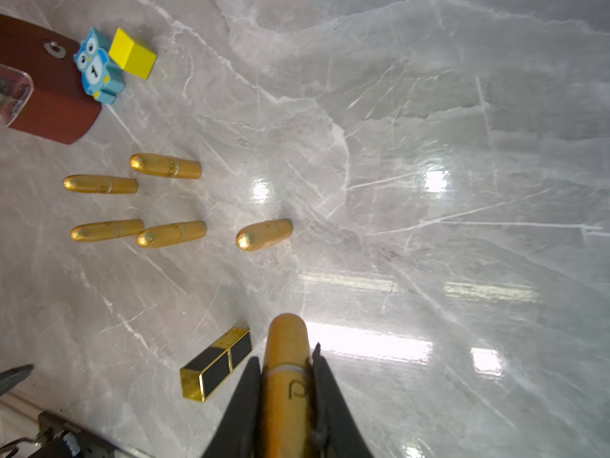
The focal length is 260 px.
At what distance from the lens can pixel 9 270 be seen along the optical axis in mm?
445

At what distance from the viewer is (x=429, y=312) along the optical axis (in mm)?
209

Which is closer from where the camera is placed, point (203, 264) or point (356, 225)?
point (356, 225)

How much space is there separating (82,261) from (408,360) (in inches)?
17.54

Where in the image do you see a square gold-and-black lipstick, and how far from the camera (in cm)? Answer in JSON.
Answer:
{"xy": [216, 369], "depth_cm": 21.6}

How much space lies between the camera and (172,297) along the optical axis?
1.001ft

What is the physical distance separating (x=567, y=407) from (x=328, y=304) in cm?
16.9

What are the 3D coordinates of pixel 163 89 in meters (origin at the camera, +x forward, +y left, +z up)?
(0.280, 0.162, 0.148)

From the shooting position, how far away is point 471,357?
20.2cm

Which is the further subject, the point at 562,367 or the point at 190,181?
the point at 190,181

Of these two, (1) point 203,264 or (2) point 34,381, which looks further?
(2) point 34,381

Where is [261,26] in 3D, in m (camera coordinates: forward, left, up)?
(0.232, 0.041, 0.175)

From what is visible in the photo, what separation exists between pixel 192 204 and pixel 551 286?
0.31 metres

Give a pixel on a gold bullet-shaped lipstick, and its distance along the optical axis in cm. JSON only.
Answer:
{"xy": [286, 373], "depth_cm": 8.3}

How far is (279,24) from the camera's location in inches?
8.93

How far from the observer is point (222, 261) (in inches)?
10.78

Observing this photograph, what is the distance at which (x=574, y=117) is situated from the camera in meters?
0.17

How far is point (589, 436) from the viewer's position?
0.604 feet

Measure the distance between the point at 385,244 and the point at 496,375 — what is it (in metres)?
0.12
